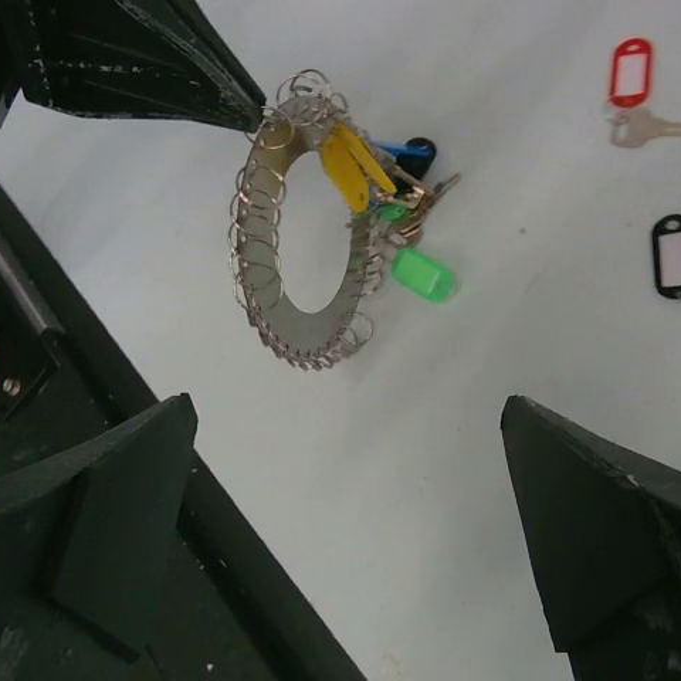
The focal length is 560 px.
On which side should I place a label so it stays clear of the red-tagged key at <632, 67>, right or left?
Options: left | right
left
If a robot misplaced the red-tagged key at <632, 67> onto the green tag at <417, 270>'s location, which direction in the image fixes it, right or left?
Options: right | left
right
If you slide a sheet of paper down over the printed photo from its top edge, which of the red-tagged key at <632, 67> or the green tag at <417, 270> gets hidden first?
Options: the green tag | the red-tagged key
the red-tagged key
